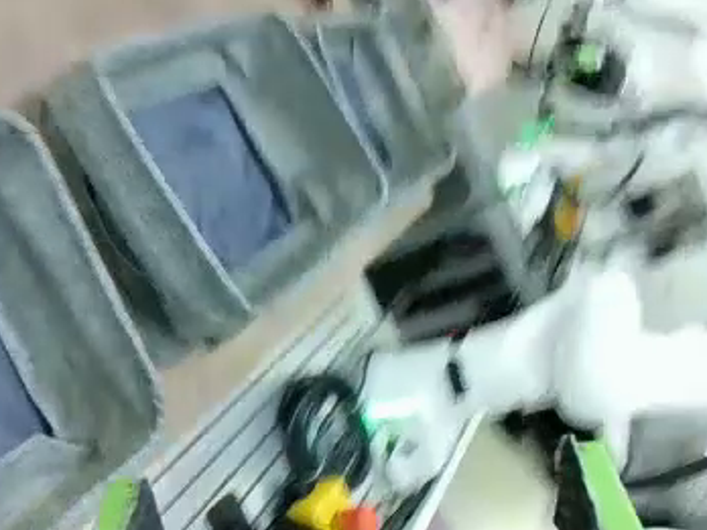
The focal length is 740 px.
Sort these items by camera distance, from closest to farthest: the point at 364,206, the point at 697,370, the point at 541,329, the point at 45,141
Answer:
the point at 45,141 < the point at 364,206 < the point at 697,370 < the point at 541,329

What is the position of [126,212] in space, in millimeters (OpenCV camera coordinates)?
(-154, -37, 485)

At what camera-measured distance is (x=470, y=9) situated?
6.899 ft

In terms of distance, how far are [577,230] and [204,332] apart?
201.6cm

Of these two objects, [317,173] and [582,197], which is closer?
[317,173]

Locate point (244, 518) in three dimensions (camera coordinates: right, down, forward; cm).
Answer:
(-11.7, 27.5, 76.0)

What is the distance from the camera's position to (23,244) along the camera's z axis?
42.7 cm

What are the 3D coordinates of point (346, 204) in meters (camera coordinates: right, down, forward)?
(-0.007, -0.061, 0.734)

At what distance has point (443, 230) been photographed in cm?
204.9

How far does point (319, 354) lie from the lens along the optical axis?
3.219ft

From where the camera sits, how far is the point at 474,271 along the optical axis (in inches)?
98.73

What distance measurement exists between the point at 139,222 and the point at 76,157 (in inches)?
3.43

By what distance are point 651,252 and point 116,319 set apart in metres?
2.662

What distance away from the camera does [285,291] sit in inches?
21.19

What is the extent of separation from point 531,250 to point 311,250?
4.583 ft

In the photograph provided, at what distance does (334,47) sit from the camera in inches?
37.90

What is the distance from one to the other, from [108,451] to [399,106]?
706mm

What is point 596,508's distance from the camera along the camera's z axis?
116 mm

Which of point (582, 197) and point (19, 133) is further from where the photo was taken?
point (582, 197)

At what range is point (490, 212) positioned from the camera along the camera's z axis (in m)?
1.980

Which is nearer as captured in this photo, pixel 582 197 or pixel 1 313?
pixel 1 313

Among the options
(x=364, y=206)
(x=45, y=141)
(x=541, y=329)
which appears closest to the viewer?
(x=45, y=141)

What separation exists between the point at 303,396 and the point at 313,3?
1.742ft
